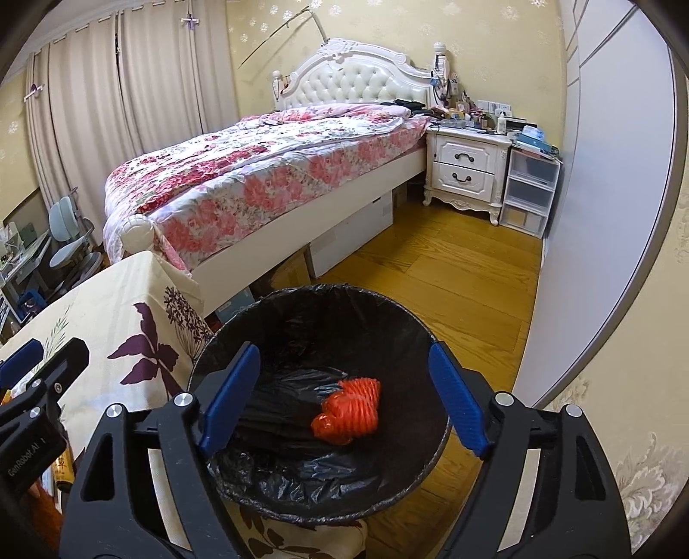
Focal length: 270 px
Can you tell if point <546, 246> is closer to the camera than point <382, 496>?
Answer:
No.
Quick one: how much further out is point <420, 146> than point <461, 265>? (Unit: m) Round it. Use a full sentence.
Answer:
Along the optical axis, point <420, 146> is offset behind point <461, 265> by 0.2 m.
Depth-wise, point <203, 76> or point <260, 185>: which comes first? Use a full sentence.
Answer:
The nearer to the camera, of point <203, 76> and point <260, 185>, is point <260, 185>.
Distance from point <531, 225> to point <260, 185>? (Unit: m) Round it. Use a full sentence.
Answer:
The actual distance between point <260, 185> and point <531, 225> is close to 1.5 m.
